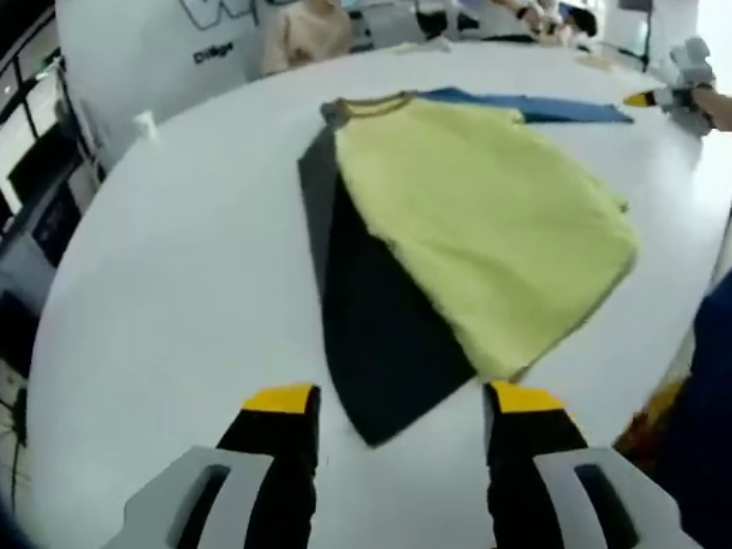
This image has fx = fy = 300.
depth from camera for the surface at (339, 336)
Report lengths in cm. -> 18.9 cm.
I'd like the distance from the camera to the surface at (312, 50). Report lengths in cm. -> 115.9 cm.
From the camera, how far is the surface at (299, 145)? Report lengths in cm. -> 38.9 cm.
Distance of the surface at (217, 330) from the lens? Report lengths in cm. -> 20.8 cm.
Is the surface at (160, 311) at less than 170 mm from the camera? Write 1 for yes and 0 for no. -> 0
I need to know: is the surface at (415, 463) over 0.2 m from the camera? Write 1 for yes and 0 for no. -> 0
